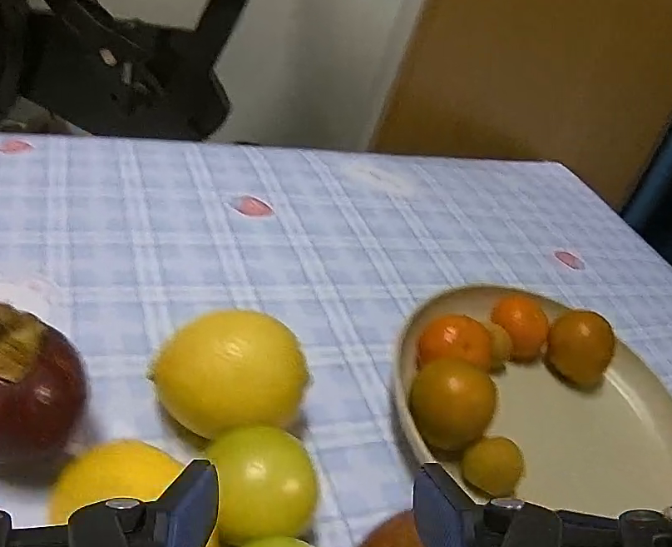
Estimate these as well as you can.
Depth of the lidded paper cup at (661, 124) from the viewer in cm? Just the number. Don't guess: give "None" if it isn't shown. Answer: None
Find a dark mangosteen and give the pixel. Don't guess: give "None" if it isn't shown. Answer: (16, 393)
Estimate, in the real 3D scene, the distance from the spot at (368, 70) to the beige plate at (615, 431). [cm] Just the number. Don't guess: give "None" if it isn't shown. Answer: 109.5
